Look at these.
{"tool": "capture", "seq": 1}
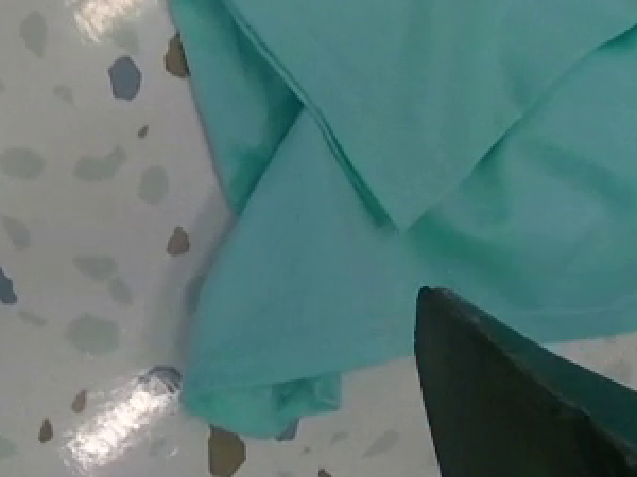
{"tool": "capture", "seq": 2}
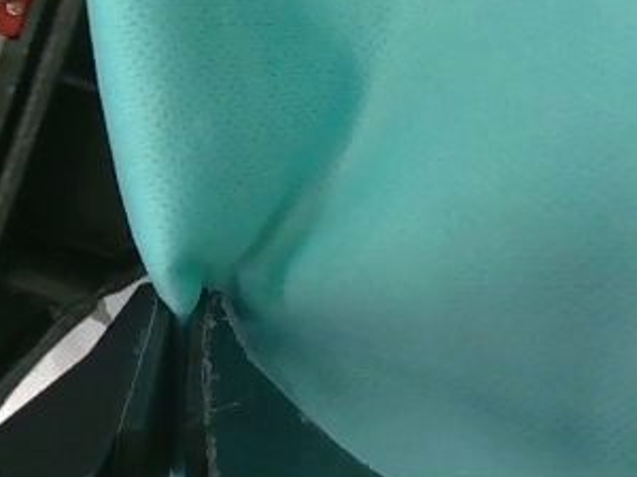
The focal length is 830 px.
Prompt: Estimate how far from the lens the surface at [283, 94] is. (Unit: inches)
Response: 6.5 inches.

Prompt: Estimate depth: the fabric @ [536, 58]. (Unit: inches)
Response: 6.6 inches.

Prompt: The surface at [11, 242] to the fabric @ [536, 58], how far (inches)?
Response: 4.2 inches.

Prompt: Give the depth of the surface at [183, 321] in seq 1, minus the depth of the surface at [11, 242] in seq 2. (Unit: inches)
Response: 6.7 inches.

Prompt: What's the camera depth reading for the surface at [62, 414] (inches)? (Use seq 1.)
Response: 12.1 inches.

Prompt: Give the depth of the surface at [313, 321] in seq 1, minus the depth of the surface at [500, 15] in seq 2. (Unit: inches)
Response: 5.4 inches.

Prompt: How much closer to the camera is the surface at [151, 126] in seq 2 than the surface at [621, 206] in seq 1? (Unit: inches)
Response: 7.0 inches.

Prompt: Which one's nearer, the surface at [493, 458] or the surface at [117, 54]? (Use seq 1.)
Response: The surface at [493, 458].

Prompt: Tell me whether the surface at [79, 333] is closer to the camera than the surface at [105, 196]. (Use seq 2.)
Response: No.

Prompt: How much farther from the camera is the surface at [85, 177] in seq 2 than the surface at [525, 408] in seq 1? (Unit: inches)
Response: 2.0 inches.

